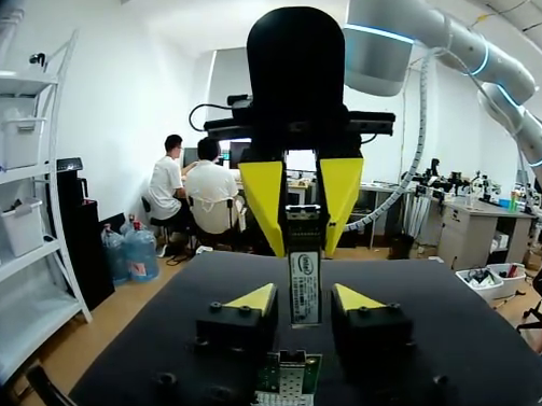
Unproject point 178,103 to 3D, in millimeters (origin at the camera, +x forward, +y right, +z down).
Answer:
(2754, -1326, -1347)

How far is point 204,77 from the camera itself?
2.857 m

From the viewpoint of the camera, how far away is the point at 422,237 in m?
2.027

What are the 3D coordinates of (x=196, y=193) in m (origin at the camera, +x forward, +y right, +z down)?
(1.863, -0.636, -0.081)

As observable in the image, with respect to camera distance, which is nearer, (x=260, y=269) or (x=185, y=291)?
(x=185, y=291)

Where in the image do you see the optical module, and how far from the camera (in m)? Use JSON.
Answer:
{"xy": [304, 284], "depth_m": 0.093}

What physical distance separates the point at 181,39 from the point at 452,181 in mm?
3584

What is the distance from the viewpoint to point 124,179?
6.658 ft

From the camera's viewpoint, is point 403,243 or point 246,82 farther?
point 246,82

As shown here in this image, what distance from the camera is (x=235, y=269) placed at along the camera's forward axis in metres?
0.512

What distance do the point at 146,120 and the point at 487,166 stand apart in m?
4.447

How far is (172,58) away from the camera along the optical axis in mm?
2366

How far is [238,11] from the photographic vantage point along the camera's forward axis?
5.863 feet

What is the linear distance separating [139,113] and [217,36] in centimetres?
140.7

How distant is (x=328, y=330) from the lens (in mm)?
313

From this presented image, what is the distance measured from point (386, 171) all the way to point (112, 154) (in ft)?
10.287

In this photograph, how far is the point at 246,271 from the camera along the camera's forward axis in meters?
0.504

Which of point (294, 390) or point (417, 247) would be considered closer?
point (294, 390)
